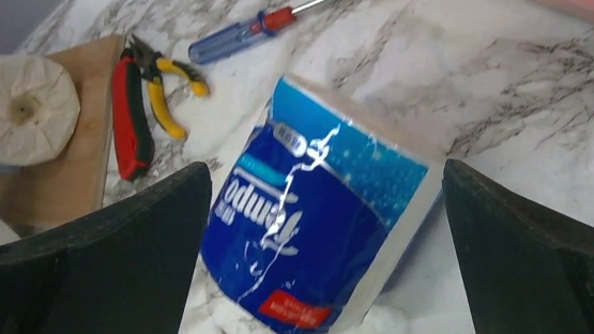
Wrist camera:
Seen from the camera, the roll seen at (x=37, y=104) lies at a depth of 17.9 inches.
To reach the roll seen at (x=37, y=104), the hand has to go left.
